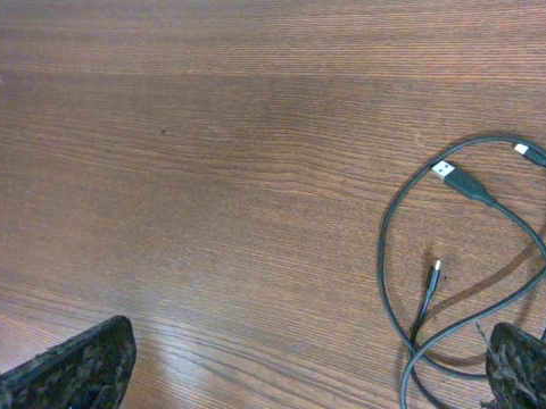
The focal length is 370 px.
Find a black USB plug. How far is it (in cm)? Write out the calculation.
Position in the image: (460, 181)
Edges: (436, 166), (495, 202)
Span in pixels = √((495 - 436)² + (202 - 166)²) = 69 px
Real span ≈ 4.8 cm
Distance from the camera = focal length · real span / span in pixels = 370 · 4.8 / 69 = 25.7 cm
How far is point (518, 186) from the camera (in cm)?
26.1
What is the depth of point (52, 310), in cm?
37.2
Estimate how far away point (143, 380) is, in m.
0.325
